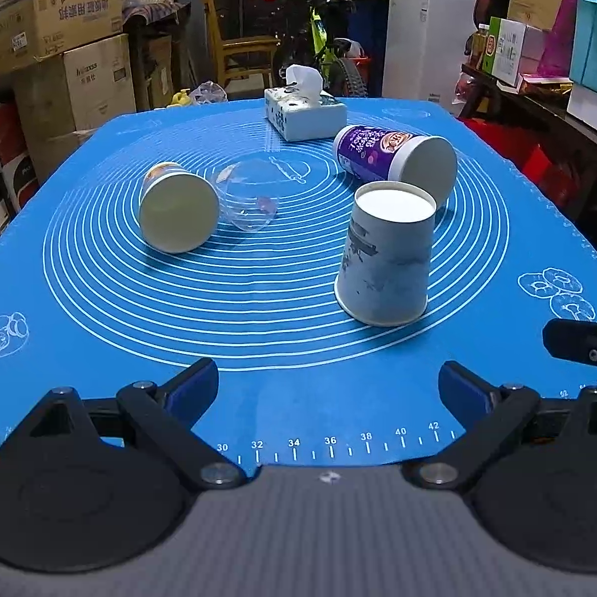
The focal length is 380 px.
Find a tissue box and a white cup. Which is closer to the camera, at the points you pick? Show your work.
Tissue box: pixel (298, 118), depth ≈ 46.5 cm
White cup: pixel (381, 281), depth ≈ 22.8 cm
Comparison: 22.8 < 46.5
Answer: white cup
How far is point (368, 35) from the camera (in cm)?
197.8
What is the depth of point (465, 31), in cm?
122.6
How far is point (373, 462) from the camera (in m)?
0.177
